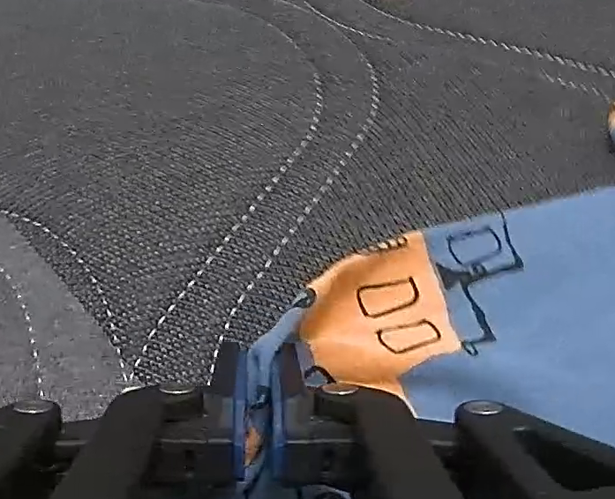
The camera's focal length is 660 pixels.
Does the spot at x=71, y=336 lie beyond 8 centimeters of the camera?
Yes
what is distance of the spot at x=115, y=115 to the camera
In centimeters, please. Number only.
24.5
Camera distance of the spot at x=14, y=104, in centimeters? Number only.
25.1
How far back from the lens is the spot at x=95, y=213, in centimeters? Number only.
21.2
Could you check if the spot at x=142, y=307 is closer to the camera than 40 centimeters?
Yes
